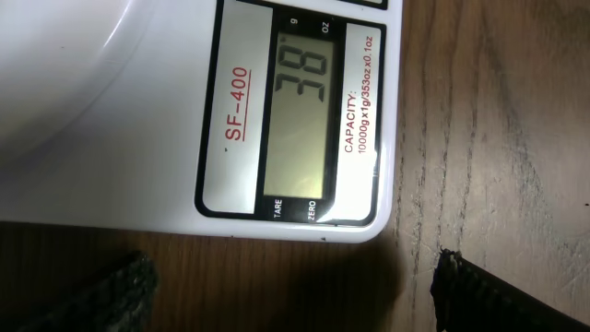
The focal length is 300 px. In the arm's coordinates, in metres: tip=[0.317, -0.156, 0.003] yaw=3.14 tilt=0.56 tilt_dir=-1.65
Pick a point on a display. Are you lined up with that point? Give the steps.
Display: at (304, 65)
Going straight down, the gripper lands at: (292, 262)
Gap right in the picture ≈ 0.003 m
Gap up in the picture ≈ 0.066 m
Picture right, in the arm's axes = (cos(yaw), sin(yaw)) = (cos(3.14), sin(3.14)) = (-1.000, 0.002)
Picture up, in the arm's axes = (-sin(yaw), cos(yaw)) = (-0.002, -1.000)
Move = gap right × picture right + gap up × picture up = 0.003 × (-1.000, 0.002) + 0.066 × (-0.002, -1.000) = (-0.003, -0.066) m
Target = tip + move = (0.317, -0.156) + (-0.003, -0.066) = (0.314, -0.222) m
Length of the move = √((-0.003)² + (-0.066)²) = 0.066 m
Lined up (within 0.02 m)? 0.066 ≥ 0.02, so no
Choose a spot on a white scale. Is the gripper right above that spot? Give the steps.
White scale: at (199, 112)
Going straight down, the gripper lands at: (292, 262)
Gap right in the picture ≈ -0.029 m
Gap up in the picture ≈ 0.049 m
Picture right, in the arm's axes = (cos(yaw), sin(yaw)) = (cos(3.14), sin(3.14)) = (-1.000, 0.002)
Picture up, in the arm's axes = (-sin(yaw), cos(yaw)) = (-0.002, -1.000)
Move = gap right × picture right + gap up × picture up = -0.029 × (-1.000, 0.002) + 0.049 × (-0.002, -1.000) = (0.029, -0.049) m
Target = tip + move = (0.317, -0.156) + (0.029, -0.049) = (0.346, -0.205) m
Length of the move = √(0.029² + (-0.049)²) = 0.057 m
Lined up (within 0.02 m)? 0.057 ≥ 0.02, so no
